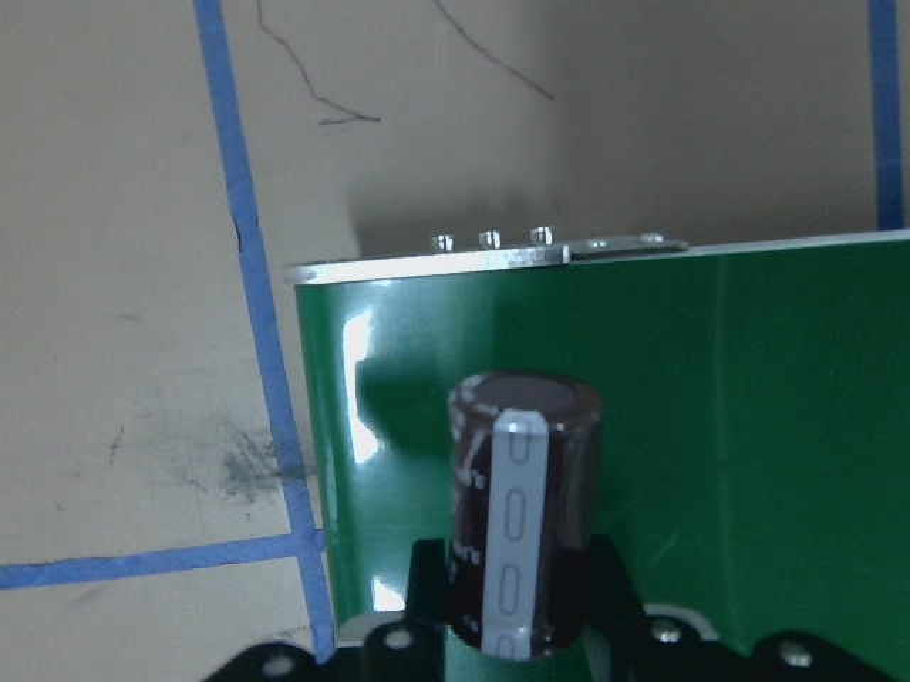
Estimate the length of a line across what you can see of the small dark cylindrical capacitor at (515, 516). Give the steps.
Real size ≈ 2.9 cm
Endpoints: (454, 514), (592, 519)
Apparent size = sqrt((592 - 454)^2 + (519 - 514)^2) = 138 px
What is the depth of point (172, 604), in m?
0.281
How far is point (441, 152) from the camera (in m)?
0.249
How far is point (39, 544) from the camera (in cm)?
27.8
